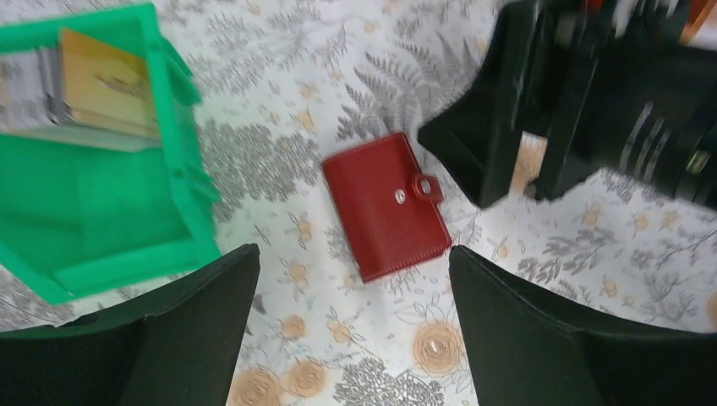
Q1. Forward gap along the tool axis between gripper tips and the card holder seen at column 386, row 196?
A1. 11.1cm.

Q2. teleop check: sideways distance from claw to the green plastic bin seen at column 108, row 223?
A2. It's 20.1cm left.

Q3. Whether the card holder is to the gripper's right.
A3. Yes.

